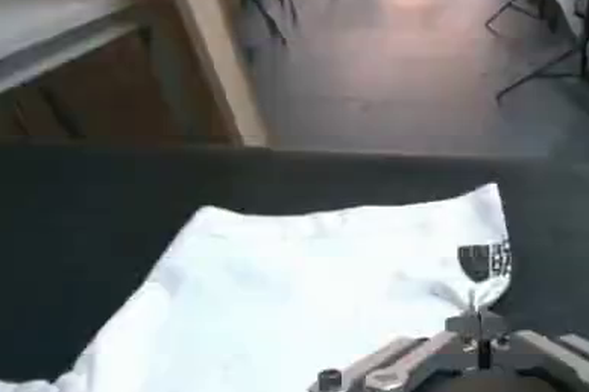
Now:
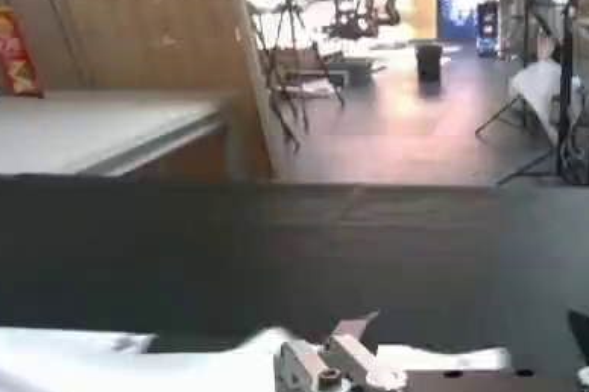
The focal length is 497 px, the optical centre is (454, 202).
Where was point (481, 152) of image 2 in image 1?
[493, 48]
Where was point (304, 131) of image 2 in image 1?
[292, 24]
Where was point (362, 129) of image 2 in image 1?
[357, 21]
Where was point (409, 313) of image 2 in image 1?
out of view
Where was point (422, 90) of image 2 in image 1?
out of view
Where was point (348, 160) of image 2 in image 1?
[341, 59]
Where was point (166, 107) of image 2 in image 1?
[49, 2]
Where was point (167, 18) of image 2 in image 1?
out of view
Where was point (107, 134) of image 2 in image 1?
out of view
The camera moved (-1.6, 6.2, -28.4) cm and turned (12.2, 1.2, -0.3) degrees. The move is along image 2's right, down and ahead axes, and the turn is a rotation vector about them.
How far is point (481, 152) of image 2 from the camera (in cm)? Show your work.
Same point in image 1: (493, 48)
Lens distortion: small
With the camera's turn undone = (493, 48) rotated by (-12.2, -1.2, 0.3) degrees = (482, 159)
Parallax in y = 159 - 152 = 7 px, too small to triangulate
Depth ≈ 318.0 cm
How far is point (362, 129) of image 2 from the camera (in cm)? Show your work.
Same point in image 1: (357, 21)
Lens distortion: small
With the camera's turn undone = (357, 21) rotated by (-12.2, -1.2, 0.3) degrees = (352, 133)
Parallax in x = 352 - 362 = -10 px
Pixels from centre = 352 - 454 = -102 px
Depth = (focal length * move right - pixels from centre * move ahead) / parallax = (497 * (-1.6) - (-102) * (-28.4)) / (-10) = (-795.2 - 2896.8) / (-10) = -3692 / (-10) = 369.2 cm
